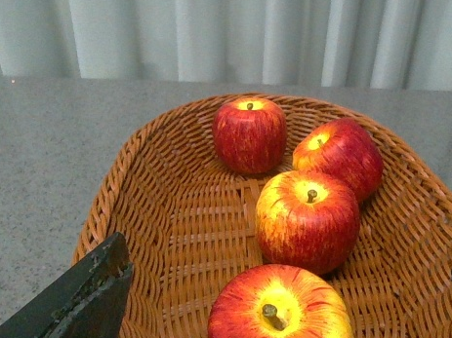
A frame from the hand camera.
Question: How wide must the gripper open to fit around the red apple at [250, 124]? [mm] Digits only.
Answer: 67

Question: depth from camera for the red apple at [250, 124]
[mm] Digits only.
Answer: 340

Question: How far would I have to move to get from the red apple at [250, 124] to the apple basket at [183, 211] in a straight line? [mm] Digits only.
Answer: 95

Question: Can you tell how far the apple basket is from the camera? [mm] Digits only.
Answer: 334

